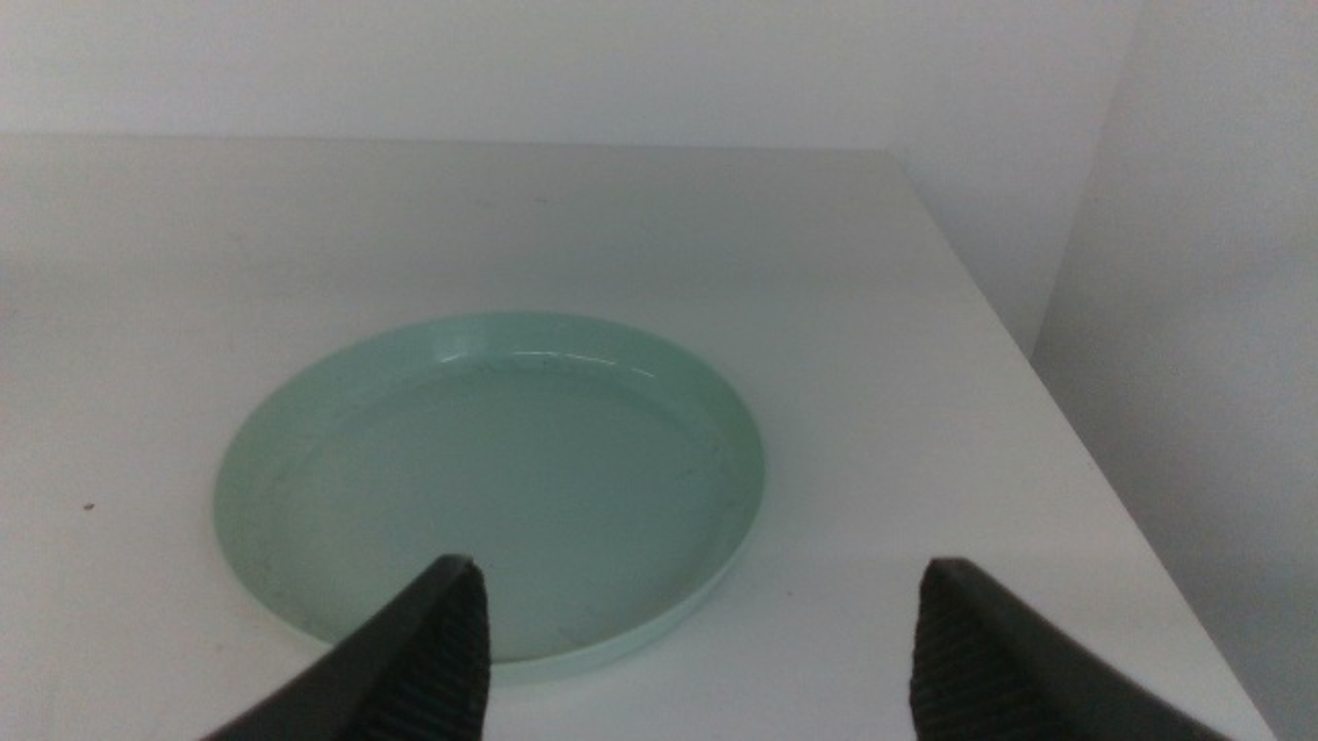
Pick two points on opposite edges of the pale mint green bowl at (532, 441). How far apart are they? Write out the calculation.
Real span ≈ 18.5 cm
Opposite edges: (242, 429), (742, 545)
Span in the image = √((742 - 242)² + (545 - 429)²) = 513 px
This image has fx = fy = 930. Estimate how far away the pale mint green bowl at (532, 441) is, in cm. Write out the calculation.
Distance = focal length · real span / span in the image = 930 · 18.5 / 513 = 33.5 cm
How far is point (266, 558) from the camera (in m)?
0.304
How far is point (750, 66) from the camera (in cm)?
59.3
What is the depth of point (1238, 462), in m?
0.481
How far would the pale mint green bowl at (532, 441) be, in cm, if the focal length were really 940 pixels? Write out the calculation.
Distance = focal length · real span / span in the image = 940 · 18.5 / 513 = 33.9 cm
